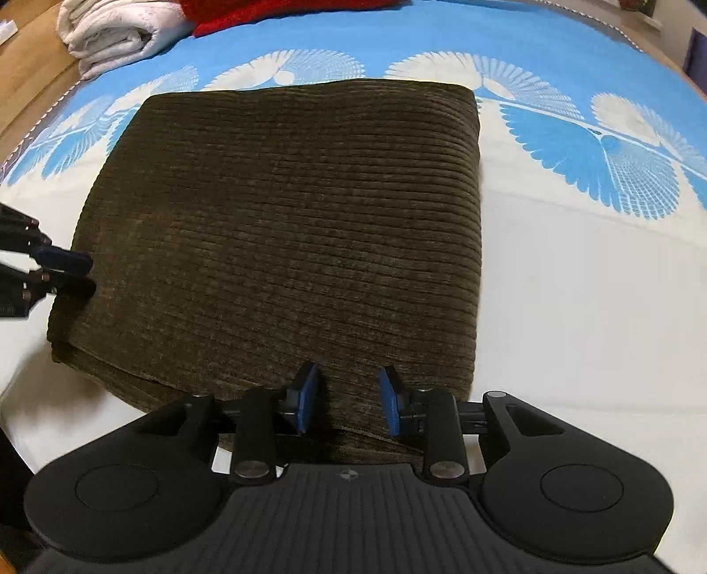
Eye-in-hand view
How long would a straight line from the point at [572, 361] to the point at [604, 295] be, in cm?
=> I'd say 6.5 cm.
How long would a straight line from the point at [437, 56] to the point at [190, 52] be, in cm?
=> I'd say 57.1 cm.
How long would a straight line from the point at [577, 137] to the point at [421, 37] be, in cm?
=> I'd say 33.2 cm.
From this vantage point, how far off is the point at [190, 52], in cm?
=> Close to 55.0 cm.
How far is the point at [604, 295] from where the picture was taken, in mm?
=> Around 196 mm.
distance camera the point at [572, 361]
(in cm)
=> About 17.8 cm from the camera.
